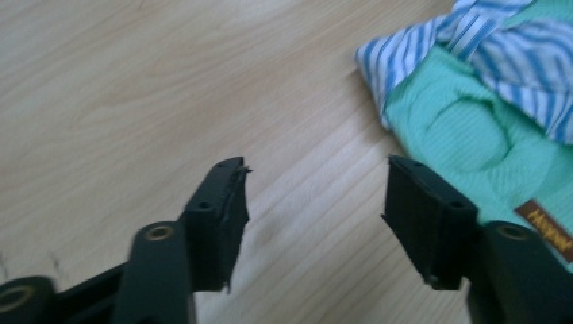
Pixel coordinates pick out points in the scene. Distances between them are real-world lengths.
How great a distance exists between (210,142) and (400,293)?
0.401ft

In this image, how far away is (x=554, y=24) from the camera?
0.150 m

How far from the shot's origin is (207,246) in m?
0.072

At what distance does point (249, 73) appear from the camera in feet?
0.581

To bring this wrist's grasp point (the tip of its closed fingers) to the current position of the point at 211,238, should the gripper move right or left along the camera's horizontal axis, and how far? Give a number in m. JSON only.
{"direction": "left", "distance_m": 0.028}

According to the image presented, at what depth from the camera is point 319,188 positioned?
15.2 centimetres

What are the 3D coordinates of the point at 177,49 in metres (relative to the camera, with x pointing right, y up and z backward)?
(-0.069, 0.071, -0.184)

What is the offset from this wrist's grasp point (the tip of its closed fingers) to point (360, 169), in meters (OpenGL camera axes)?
(0.029, 0.004, -0.042)

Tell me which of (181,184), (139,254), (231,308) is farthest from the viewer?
(181,184)

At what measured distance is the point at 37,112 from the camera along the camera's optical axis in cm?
17.1

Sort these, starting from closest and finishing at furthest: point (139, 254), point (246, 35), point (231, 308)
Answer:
point (139, 254)
point (231, 308)
point (246, 35)

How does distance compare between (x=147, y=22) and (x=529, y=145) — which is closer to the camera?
(x=529, y=145)

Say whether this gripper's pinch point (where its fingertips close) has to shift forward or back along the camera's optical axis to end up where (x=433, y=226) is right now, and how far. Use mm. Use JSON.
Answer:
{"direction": "back", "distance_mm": 39}

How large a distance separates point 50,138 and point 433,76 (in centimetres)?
21.9

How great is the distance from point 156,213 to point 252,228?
50 mm

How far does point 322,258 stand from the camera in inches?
5.55

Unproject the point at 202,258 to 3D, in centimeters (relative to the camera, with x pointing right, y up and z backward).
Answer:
(-2.1, -2.4, -7.3)

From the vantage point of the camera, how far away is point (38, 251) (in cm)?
14.4

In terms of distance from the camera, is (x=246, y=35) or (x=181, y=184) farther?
(x=246, y=35)

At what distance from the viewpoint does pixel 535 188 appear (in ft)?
0.476

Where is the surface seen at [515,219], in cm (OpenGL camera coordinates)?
(11.0, -2.7, -13.9)

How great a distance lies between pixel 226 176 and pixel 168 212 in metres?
0.077

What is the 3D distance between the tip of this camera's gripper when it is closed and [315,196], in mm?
39

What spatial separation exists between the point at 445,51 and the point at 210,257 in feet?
0.551

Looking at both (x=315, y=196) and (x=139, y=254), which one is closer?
(x=139, y=254)

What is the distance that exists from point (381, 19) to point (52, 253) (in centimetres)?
23.0

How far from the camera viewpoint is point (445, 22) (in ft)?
0.533
